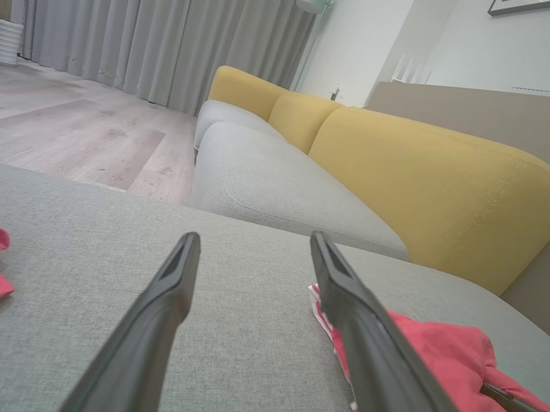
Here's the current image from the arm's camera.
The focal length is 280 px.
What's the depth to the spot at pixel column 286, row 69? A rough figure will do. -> Around 347 centimetres.
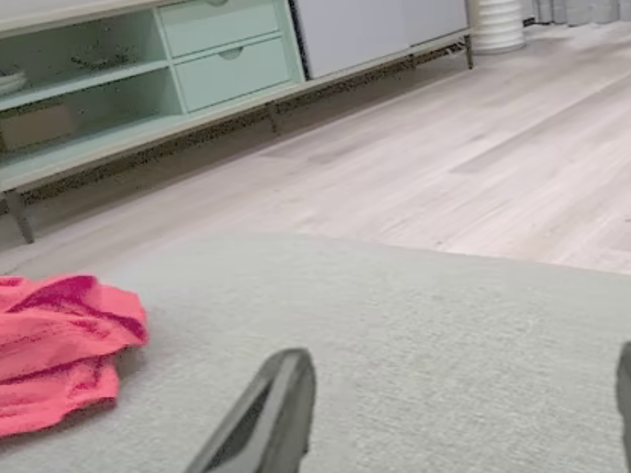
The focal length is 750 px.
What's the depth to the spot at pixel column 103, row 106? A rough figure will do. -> Around 225 centimetres.
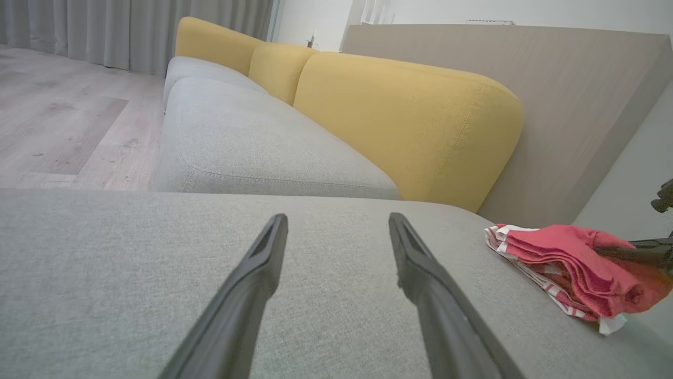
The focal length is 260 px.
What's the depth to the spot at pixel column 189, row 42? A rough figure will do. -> Around 210 centimetres.
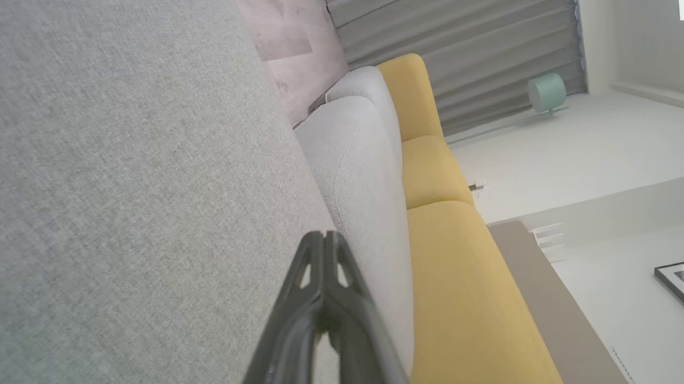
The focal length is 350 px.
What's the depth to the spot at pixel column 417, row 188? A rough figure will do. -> Around 189 centimetres.
